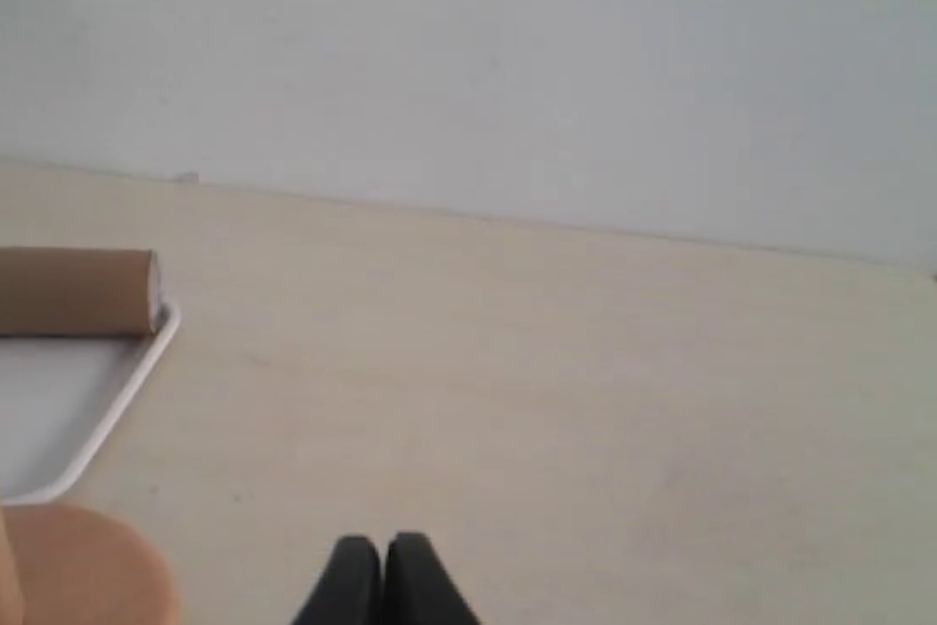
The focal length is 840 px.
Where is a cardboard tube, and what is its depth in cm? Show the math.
Pixel: (7, 293)
Edge pixels: (48, 249), (48, 336)
Size in pixels = 336 - 249 = 87 px
Physical size: about 4.9 cm
Depth = focal length * physical size / size in pixels = 840 * 4.9 / 87 = 47.3 cm
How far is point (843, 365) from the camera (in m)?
0.53
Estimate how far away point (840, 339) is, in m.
0.56
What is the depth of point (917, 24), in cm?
54.9
